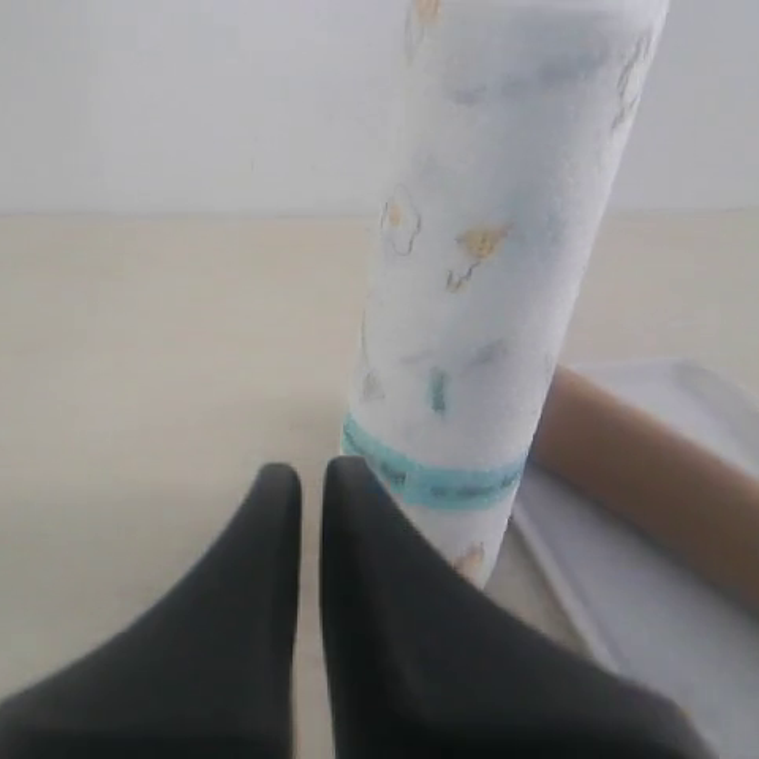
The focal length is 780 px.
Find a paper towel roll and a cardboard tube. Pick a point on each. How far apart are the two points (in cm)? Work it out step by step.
Paper towel roll: pixel (524, 87), depth ≈ 23.4 cm
Cardboard tube: pixel (731, 525), depth ≈ 35.1 cm
Offset in the image plane ≈ 20.0 cm
Depth offset = 35.1 - 23.4 = 11.7 cm
Straight-line distance = √(offset in the image plane² + depth offset²) = √(20.0² + 11.7²) = 23.2 cm
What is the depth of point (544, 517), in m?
0.400
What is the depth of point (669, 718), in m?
0.054
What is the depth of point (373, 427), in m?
0.313
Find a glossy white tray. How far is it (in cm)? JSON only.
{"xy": [642, 612], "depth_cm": 35.5}
